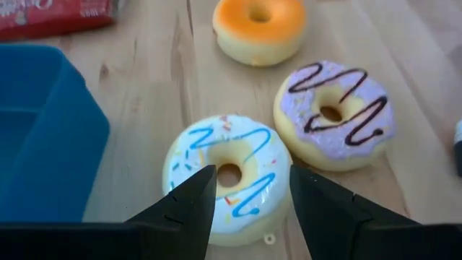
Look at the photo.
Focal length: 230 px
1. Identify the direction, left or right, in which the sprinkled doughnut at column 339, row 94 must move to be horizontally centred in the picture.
left
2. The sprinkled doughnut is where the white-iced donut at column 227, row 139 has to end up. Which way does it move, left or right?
right
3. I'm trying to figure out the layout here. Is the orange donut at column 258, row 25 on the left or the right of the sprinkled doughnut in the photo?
left
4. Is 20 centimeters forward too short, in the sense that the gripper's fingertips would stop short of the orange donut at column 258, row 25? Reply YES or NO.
NO
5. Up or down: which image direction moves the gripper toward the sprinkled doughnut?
up
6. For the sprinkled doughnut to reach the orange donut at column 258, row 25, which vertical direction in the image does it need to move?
up
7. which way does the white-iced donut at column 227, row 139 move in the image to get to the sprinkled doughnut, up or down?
up
